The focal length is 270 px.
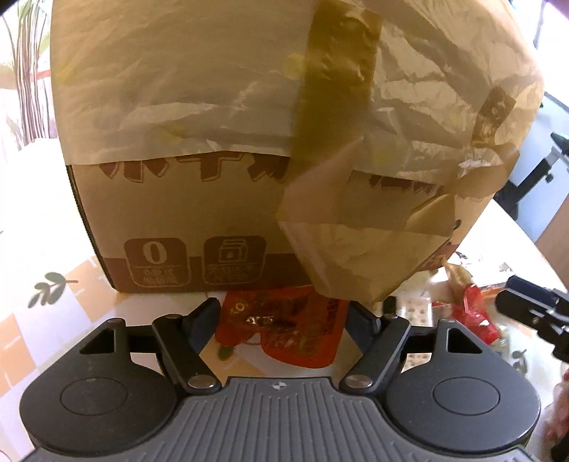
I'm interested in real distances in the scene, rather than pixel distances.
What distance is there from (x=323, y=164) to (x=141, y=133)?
8.2 centimetres

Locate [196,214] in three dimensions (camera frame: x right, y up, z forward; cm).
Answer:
(-4.2, 1.3, 12.8)

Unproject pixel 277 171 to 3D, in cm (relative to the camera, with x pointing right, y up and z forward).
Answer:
(-0.1, 3.2, 12.1)

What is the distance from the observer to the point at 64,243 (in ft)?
0.55

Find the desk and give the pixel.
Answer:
[53,320]

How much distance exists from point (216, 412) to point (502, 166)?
0.775 ft

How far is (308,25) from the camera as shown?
75 millimetres

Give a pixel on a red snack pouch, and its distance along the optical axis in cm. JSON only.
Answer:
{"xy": [284, 325], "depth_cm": 14.6}

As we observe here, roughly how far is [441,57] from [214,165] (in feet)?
0.40

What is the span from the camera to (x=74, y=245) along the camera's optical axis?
6.69 inches

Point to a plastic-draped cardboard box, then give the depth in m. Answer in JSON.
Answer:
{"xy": [177, 220], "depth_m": 0.129}

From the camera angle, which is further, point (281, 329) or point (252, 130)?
point (281, 329)

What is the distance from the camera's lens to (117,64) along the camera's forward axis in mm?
69

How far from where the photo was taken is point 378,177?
0.13m

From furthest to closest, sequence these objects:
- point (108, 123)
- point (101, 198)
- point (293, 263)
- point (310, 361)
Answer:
point (293, 263)
point (310, 361)
point (101, 198)
point (108, 123)

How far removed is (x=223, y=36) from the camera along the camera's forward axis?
0.239 feet

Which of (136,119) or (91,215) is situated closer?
(136,119)

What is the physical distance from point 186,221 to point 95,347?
7.8 cm

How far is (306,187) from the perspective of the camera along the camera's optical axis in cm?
12.6

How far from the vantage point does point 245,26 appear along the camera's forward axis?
2.82 inches
